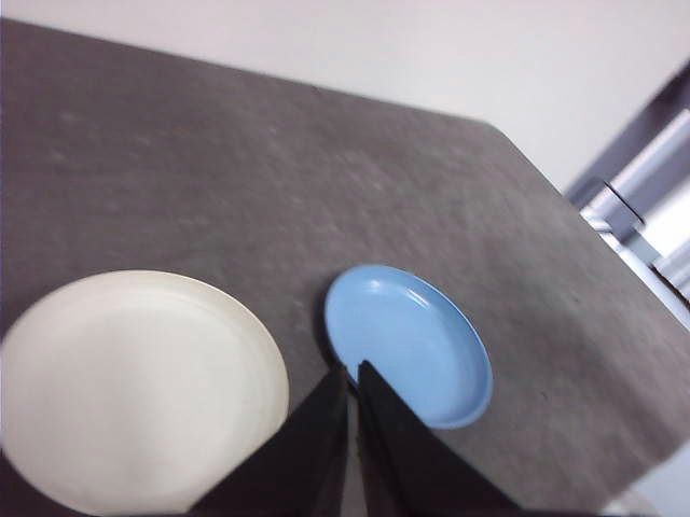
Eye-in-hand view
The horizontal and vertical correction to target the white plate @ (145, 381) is 16 centimeters to the left and 15 centimeters down.
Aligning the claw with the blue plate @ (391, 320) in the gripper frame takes 4 centimeters to the right and 19 centimeters down.
